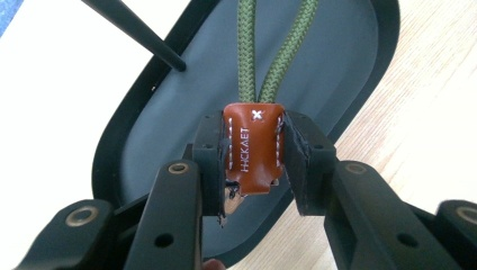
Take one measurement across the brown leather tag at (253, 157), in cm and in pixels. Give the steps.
Physical size ≈ 3.8 cm
Edge pixels: (253, 104), (253, 194)
Size in pixels = 194 - 104 = 90 px
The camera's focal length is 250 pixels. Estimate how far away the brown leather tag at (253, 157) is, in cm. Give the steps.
Depth = focal length · physical size / size in pixels = 250 · 3.8 / 90 = 10.6 cm
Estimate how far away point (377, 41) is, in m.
0.20
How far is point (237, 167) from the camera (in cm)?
10.2
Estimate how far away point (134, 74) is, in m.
0.23
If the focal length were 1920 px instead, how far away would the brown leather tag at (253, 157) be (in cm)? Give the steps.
Depth = focal length · physical size / size in pixels = 1920 · 3.8 / 90 = 81.1 cm
